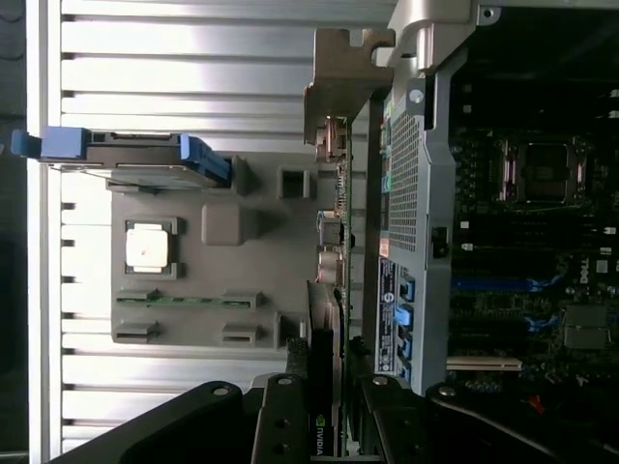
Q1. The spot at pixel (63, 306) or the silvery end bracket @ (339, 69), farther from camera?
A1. spot at pixel (63, 306)

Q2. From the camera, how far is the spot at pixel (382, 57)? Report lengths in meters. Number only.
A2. 0.318

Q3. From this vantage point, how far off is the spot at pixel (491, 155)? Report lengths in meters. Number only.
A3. 0.384

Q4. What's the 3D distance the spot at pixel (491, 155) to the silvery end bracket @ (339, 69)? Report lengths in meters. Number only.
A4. 0.328

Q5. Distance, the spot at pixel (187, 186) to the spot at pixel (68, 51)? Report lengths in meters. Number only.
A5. 0.215

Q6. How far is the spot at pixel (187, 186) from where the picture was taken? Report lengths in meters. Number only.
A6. 0.356

